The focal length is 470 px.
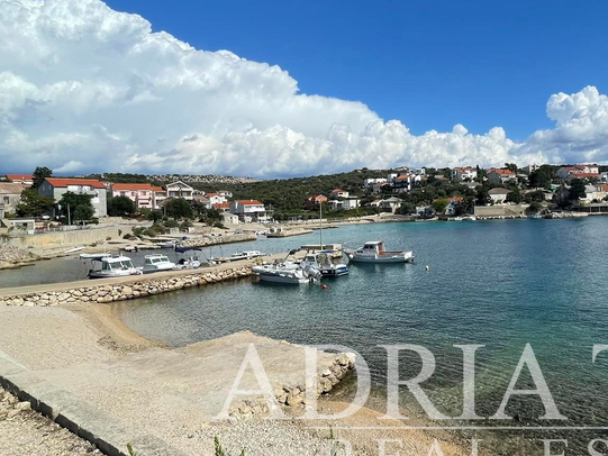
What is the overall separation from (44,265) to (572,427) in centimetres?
4271

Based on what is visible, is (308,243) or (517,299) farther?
(308,243)

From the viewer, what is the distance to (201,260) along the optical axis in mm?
45266

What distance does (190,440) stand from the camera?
25.4 ft

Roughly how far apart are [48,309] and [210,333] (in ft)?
23.6

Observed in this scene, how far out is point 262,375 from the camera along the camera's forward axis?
11381mm

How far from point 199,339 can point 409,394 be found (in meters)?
9.23

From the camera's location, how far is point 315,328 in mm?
18940

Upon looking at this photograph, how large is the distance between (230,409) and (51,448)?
2963 millimetres

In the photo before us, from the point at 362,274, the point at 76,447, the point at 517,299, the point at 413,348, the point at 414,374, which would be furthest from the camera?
the point at 362,274

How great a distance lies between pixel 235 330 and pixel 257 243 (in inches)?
1766

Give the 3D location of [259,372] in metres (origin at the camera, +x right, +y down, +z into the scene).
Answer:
(-0.96, 3.39, 11.67)

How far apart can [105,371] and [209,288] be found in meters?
18.7

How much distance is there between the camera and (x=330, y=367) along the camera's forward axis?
12073 mm

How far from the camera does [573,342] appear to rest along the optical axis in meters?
14.2

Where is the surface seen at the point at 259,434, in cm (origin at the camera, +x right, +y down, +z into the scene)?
(-67, 341, 827)

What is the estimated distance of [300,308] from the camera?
931 inches

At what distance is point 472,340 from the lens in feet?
49.8

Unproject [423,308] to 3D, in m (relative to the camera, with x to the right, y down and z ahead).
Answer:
(5.51, 3.69, 21.20)

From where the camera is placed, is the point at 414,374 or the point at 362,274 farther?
the point at 362,274

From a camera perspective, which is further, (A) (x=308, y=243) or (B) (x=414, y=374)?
(A) (x=308, y=243)

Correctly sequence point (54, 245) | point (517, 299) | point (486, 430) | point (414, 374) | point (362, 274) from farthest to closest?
1. point (54, 245)
2. point (362, 274)
3. point (517, 299)
4. point (414, 374)
5. point (486, 430)

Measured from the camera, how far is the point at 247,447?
765 cm
